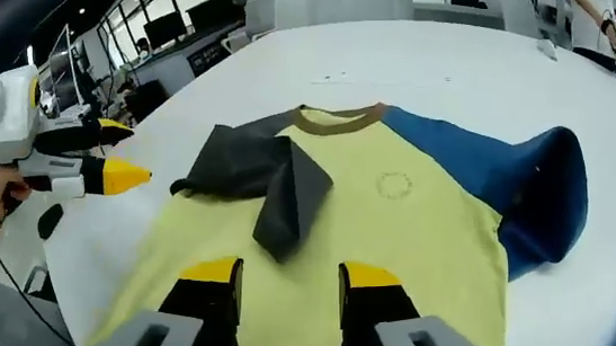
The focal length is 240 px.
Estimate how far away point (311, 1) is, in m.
0.991
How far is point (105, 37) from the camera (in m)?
4.224
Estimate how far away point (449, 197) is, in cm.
17.5
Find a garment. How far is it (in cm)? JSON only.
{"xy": [425, 198], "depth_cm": 18.6}
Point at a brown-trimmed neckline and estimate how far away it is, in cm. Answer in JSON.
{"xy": [369, 114], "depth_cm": 29.9}
